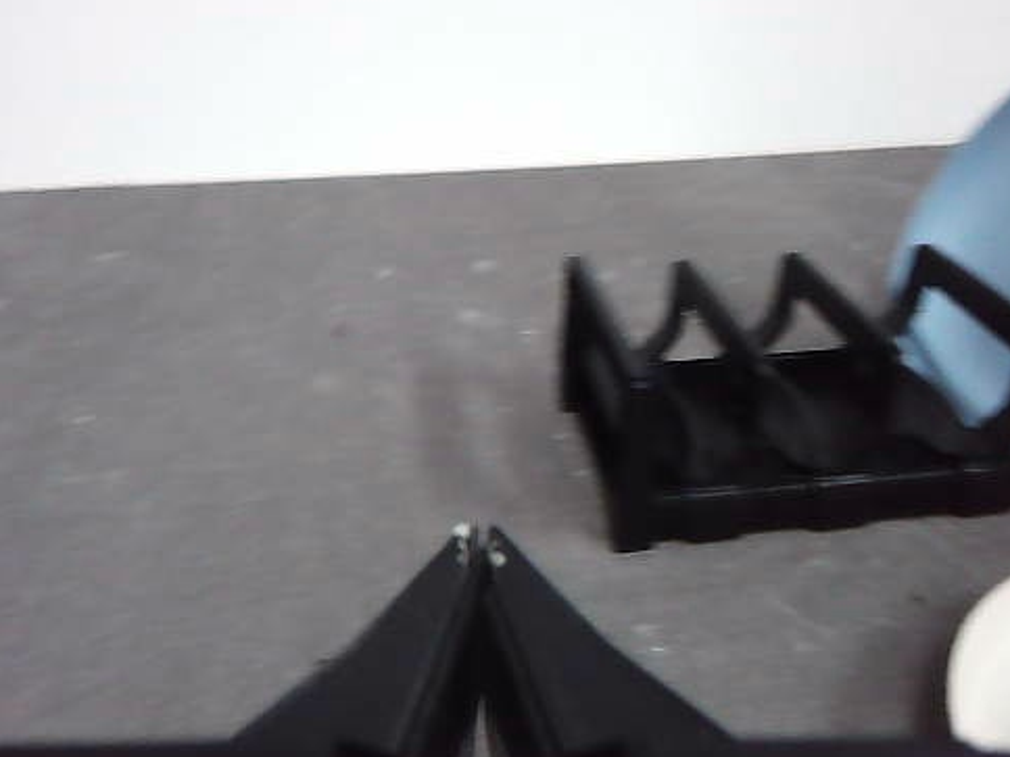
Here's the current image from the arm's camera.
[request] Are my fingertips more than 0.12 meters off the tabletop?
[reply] Yes.
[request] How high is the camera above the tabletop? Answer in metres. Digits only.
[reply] 0.252
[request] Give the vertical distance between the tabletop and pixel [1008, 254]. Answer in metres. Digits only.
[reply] 0.067
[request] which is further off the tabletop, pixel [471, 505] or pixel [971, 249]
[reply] pixel [971, 249]
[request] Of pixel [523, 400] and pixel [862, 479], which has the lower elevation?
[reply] pixel [523, 400]
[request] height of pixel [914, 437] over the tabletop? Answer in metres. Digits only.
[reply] 0.016
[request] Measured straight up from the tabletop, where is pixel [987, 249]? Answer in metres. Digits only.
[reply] 0.067
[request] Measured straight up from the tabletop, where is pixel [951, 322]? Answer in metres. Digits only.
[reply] 0.034
